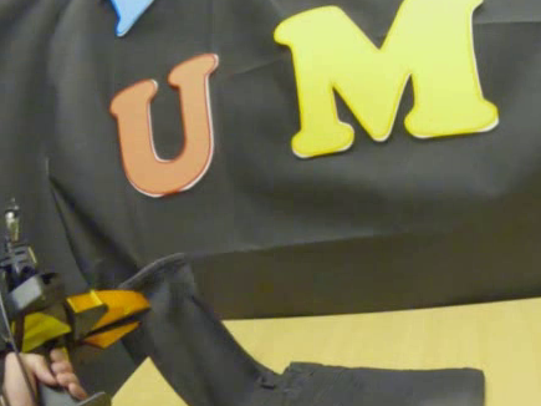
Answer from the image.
I'd like to know which is nearer the camera: pixel (179, 244) or pixel (254, 348). Pixel (254, 348).
What distance separates pixel (381, 47) from the camera? 62.2 centimetres.
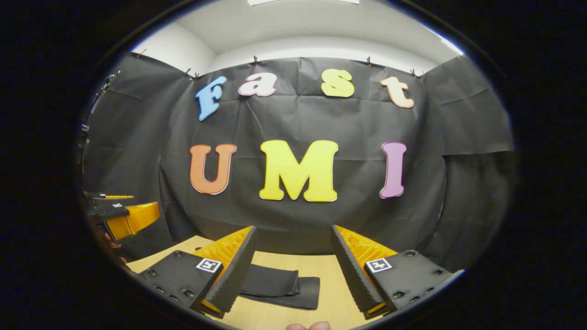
I'd like to know which is nearer the camera: pixel (395, 203) or pixel (213, 118). Pixel (395, 203).
What distance separates pixel (248, 215) from the camera? 65.0 centimetres.
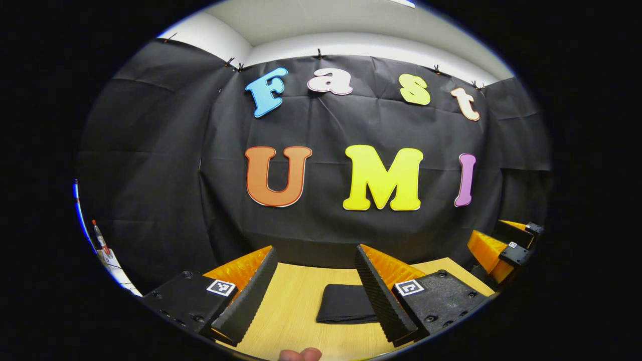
I'd like to know which is nearer the camera: pixel (243, 290) or the jeans near (345, 303). Pixel (243, 290).
What distance separates pixel (396, 159) from the camera? 60.6 centimetres.
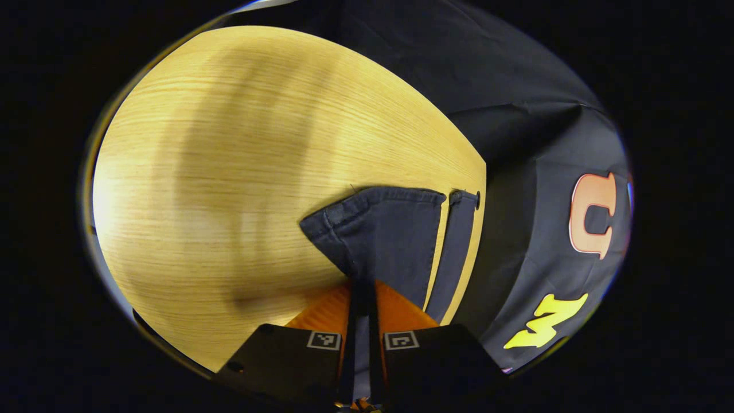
I'd like to know which is nearer the camera: pixel (232, 294) or the cuff near (378, 229). Pixel (232, 294).
What distance separates pixel (331, 108) from the camera? 11.6 centimetres.
